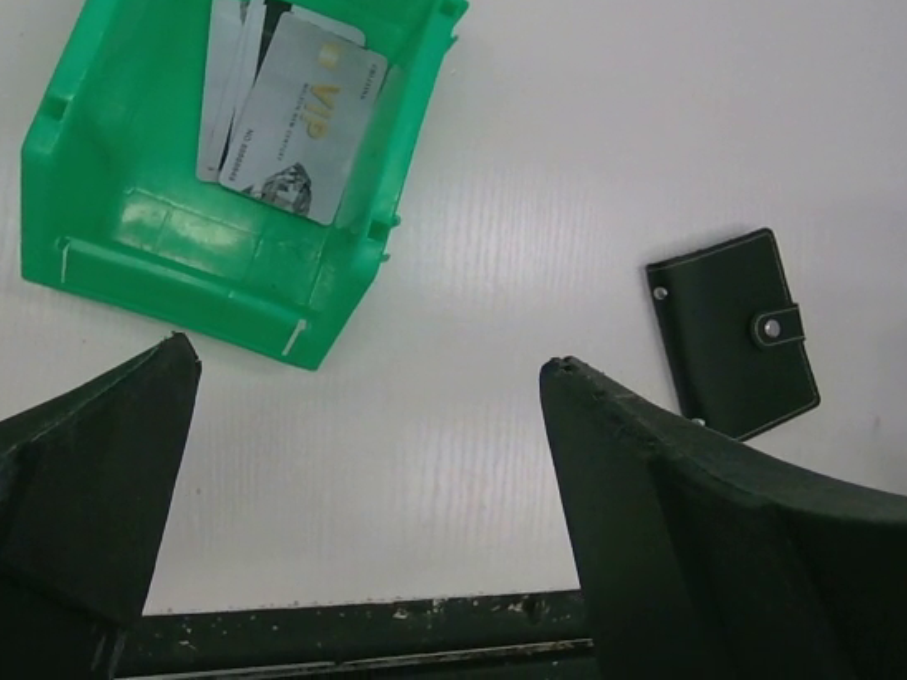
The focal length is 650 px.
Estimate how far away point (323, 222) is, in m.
0.301
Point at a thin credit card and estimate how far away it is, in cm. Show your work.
Pixel: (300, 129)
Opposite edges: (272, 204), (338, 35)
Apparent size = sqrt((338 - 272)**2 + (204 - 35)**2) = 181 px
Physical size ~ 8.5 cm
Depth = focal length * physical size / apparent size = 650 * 8.5 / 181 = 30.5 cm
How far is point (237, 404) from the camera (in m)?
0.291
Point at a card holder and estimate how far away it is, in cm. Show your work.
Pixel: (730, 325)
Opposite edges: (709, 249), (760, 431)
Apparent size = sqrt((760 - 709)**2 + (431 - 249)**2) = 189 px
Physical size ~ 10.3 cm
Depth = focal length * physical size / apparent size = 650 * 10.3 / 189 = 35.4 cm
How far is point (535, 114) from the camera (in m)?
0.339
